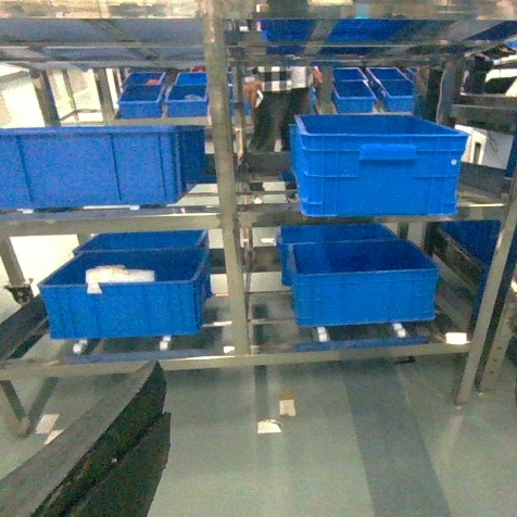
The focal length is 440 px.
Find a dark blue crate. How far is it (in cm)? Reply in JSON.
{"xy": [163, 307], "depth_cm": 121.4}
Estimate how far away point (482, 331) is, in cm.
121.3
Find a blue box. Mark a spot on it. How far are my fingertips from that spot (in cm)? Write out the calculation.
Where the fingertips would meet: pixel (347, 367), depth ~ 10.0 cm
Blue box: pixel (382, 280), depth ~ 124.6 cm
Ahead = object depth - fingertip depth = 124.6 - 10.0 = 114.6 cm
Right of the fingertips ~ 19.9 cm
Down from the fingertips ~ 1.3 cm
Distance = sqrt(ahead**2 + right**2 + down**2) = sqrt(114.6**2 + 19.9**2 + 1.3**2) = 116.3 cm
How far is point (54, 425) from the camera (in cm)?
131.1
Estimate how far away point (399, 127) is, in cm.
121.5
